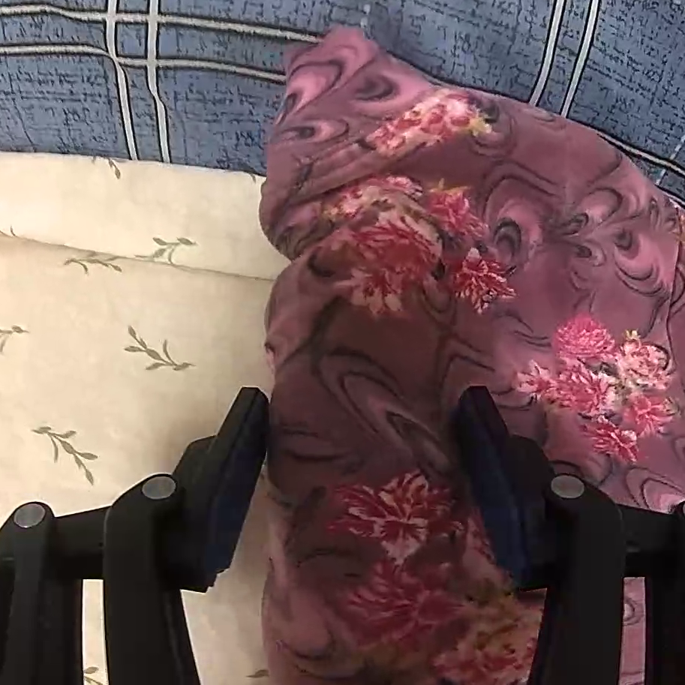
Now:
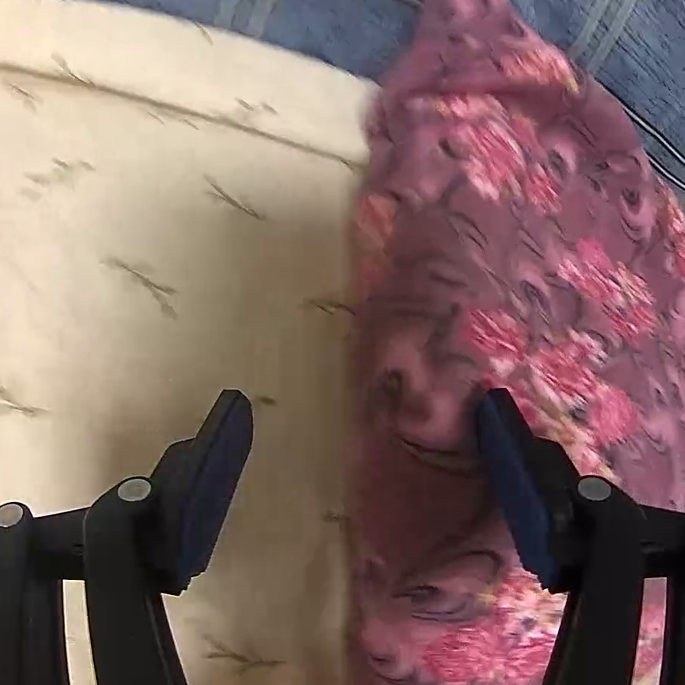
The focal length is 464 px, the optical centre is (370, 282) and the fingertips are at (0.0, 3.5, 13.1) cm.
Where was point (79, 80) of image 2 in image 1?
[11, 236]
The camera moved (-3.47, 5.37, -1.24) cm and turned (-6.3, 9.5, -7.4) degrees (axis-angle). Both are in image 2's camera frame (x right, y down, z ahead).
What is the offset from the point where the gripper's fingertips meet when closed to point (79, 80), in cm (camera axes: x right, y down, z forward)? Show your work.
In image 1: (11, 236)
Lens distortion: too large to triangulate
Estimated depth: about 18.0 cm
Right of the camera: about -14.3 cm
Down from the camera: about -9.9 cm
Offset = (right, down, depth) - fingertips = (-14.3, -9.9, 18.0) - (0.0, 3.5, 13.1) = (-14.3, -13.4, 4.9) cm
Would closing now pinch that exact spot? no
